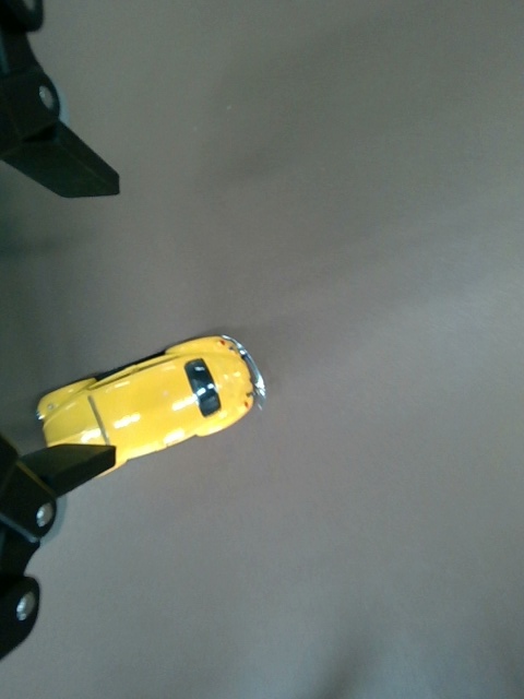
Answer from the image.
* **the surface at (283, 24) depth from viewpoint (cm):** 21.6
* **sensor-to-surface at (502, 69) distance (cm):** 21.6
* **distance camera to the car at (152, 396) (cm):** 19.6
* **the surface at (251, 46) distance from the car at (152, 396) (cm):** 18.6
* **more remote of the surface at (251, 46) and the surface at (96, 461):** surface at (251, 46)
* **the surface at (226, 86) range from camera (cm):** 21.7
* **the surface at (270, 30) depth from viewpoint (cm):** 21.6
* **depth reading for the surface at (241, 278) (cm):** 22.0
